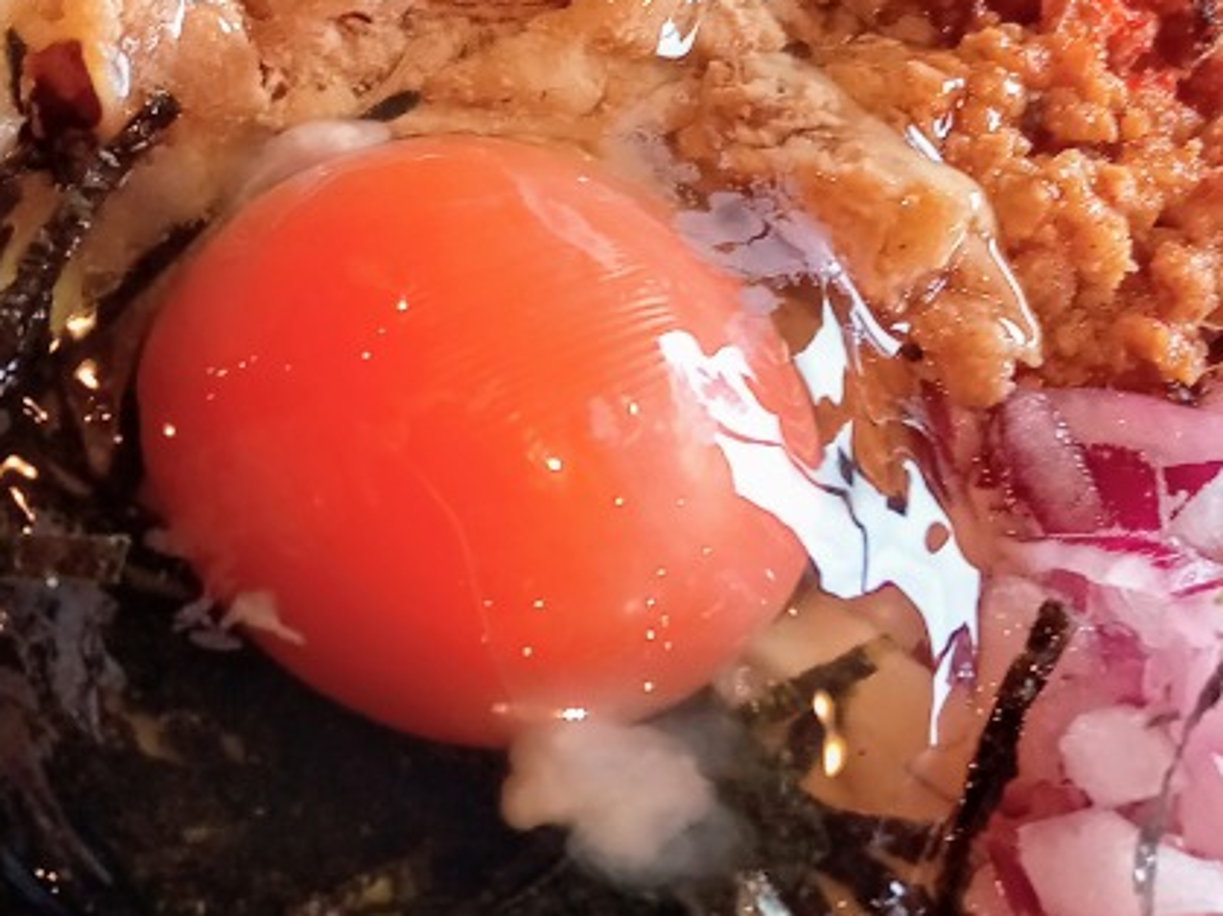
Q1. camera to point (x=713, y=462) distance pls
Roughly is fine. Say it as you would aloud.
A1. Twenty centimetres.

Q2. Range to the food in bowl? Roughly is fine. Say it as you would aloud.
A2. Nineteen centimetres.

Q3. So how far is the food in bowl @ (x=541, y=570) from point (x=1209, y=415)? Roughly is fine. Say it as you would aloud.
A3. Five centimetres.

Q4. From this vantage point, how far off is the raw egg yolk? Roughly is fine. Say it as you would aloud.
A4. Nineteen centimetres.

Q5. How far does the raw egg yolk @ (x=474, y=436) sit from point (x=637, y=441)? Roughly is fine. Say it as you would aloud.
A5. One centimetre.

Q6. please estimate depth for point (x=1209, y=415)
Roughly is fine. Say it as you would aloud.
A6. Twenty-two centimetres.

